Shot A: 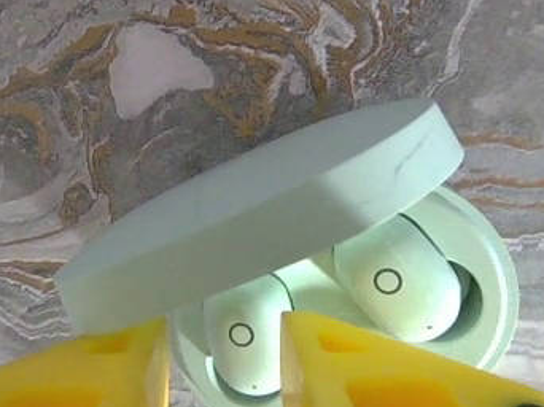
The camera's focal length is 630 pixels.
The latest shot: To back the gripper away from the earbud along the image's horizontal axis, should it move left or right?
left
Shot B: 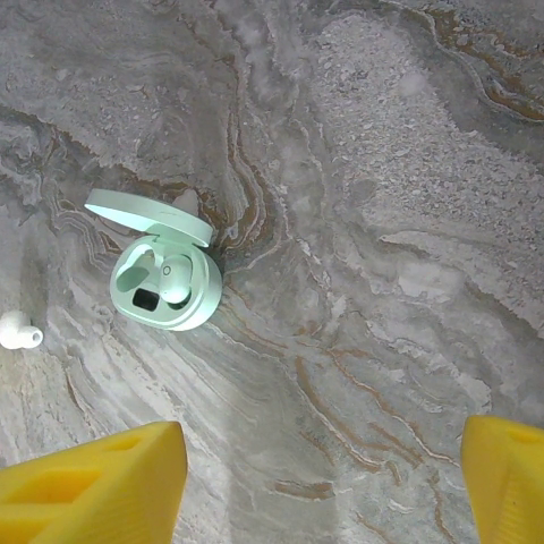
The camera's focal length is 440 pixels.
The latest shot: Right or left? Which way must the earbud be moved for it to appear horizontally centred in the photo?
right
